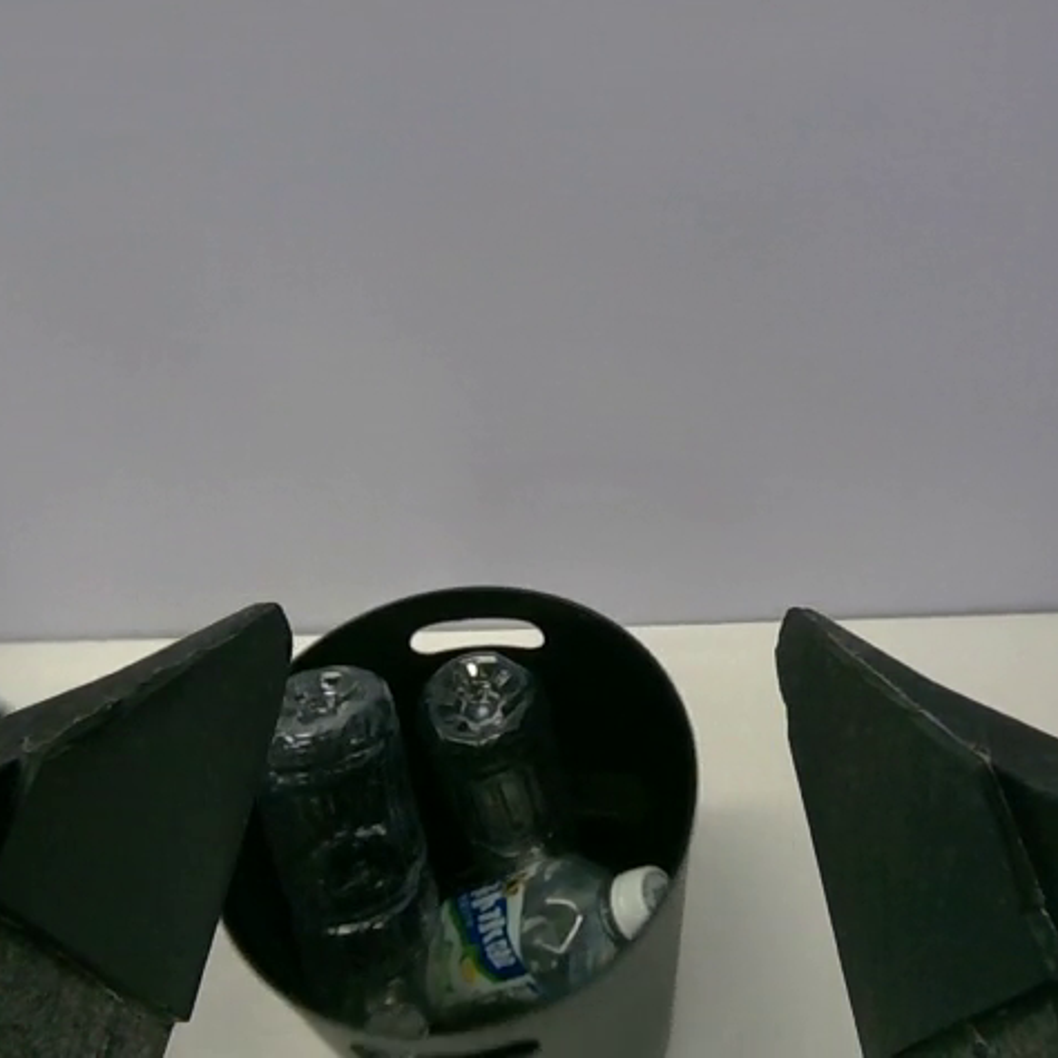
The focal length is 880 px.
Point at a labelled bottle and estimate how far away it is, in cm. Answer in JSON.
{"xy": [335, 800], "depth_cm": 35.4}
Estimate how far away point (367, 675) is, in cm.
38.1
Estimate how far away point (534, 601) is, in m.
0.411
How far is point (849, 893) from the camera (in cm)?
11.2
